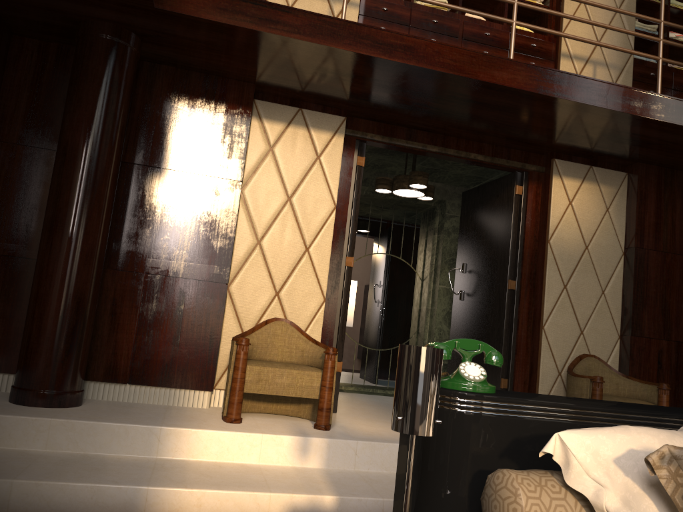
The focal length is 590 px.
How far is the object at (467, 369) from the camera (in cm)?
155.2
